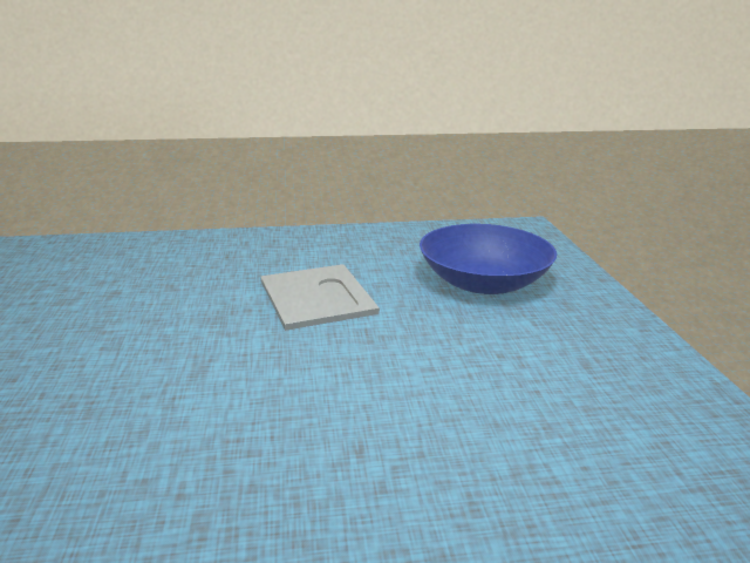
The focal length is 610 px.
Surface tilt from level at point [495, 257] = 36°
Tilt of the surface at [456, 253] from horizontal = 41°
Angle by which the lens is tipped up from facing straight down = 64°
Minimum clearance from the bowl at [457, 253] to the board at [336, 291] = 8.0 centimetres
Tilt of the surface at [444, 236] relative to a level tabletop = 61°
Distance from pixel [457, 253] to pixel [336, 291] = 17.6 centimetres
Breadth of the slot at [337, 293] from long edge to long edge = 2.9 centimetres
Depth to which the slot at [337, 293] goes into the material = 0.5 centimetres
